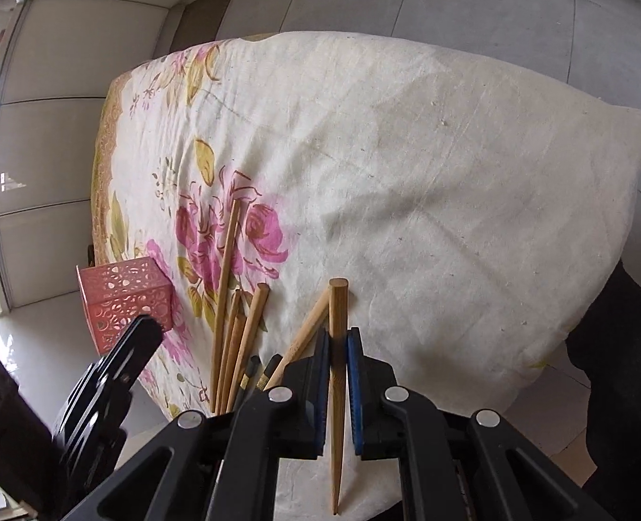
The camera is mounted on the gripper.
Determine whether the floral cream cloth at (438, 167) is positioned farther from the camera than the pink perforated square holder at (126, 304).
Answer:
nope
Find the distance between the point at (123, 207) and the camera. Round it.
Answer:
37cm
How do the point at (579, 253) and the point at (411, 369) compare, which is closer to the camera?
Answer:
the point at (579, 253)
Which has more distance from the camera: the point at (548, 244) or the point at (167, 154)?
Answer:
the point at (167, 154)
How far apart, point to point, are the floral cream cloth at (438, 167) and the point at (411, 369)? Round it.
Answer:
9cm
The point at (528, 429) or the point at (156, 204), farther from camera?
Answer:
the point at (528, 429)
Let me check the distance from the pink perforated square holder at (126, 304) to the point at (528, 429). Round it.
Answer:
62cm
